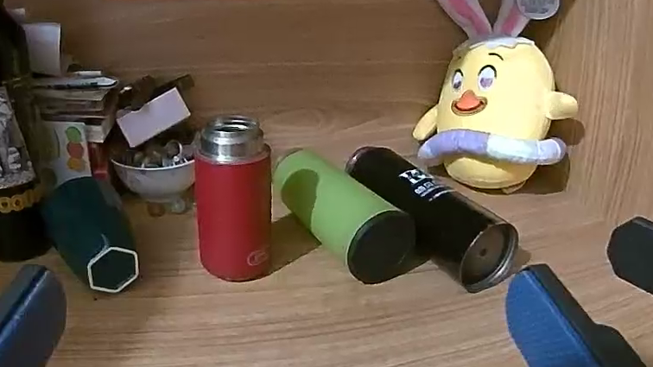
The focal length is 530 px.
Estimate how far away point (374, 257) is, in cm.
41.6
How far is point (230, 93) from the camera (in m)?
0.632
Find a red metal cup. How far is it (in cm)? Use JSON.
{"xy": [231, 150], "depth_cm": 40.5}
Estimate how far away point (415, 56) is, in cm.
66.9
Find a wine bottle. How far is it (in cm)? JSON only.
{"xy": [6, 139], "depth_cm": 39.8}
